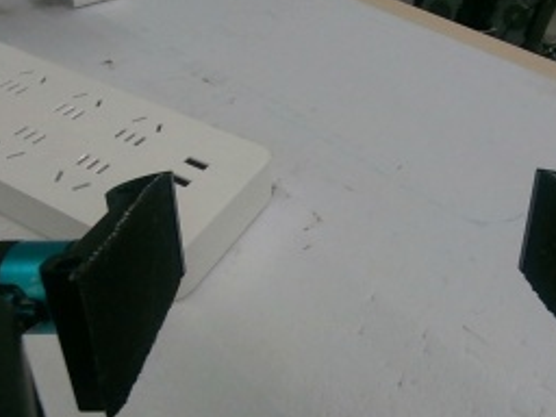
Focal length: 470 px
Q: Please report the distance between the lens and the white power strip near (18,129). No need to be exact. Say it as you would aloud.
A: Twenty-five centimetres
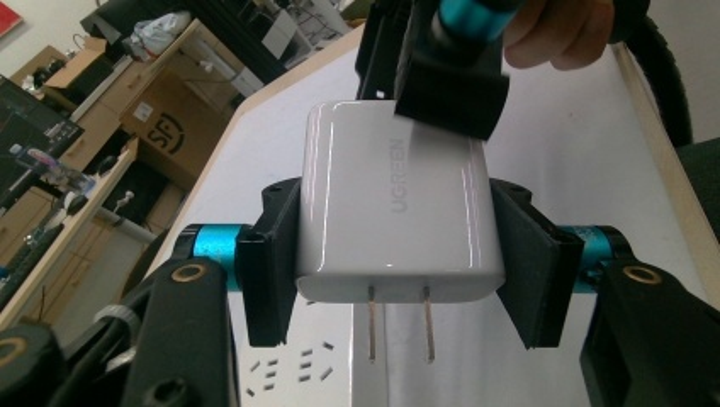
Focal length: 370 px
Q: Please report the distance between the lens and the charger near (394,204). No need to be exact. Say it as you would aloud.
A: Nine centimetres
